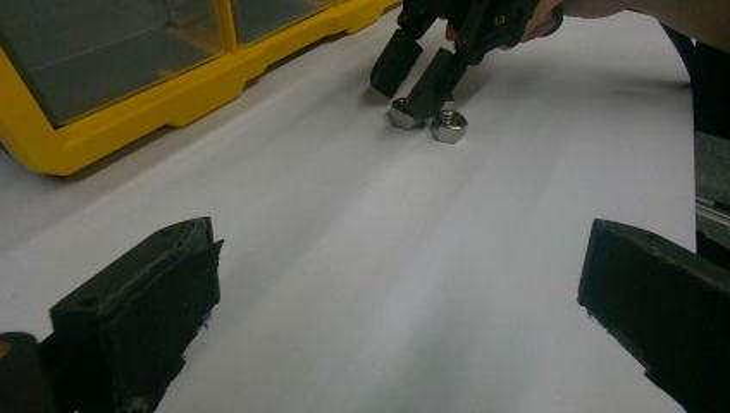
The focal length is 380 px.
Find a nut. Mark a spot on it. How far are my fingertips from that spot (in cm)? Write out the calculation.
Where the fingertips would meet: pixel (397, 231), depth ≈ 11.4 cm
Nut: pixel (450, 124), depth ≈ 24.4 cm
Ahead = object depth - fingertip depth = 24.4 - 11.4 = 13.0 cm
Right of the fingertips ≈ 4.6 cm
Down from the fingertips ≈ -6.1 cm
Distance = sqrt(ahead^2 + right^2 + down^2) = sqrt(13.0^2 + 4.6^2 + (-6.1)^2) = 15.1 cm
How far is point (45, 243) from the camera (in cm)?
17.5
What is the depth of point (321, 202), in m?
0.207
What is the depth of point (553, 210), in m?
0.217
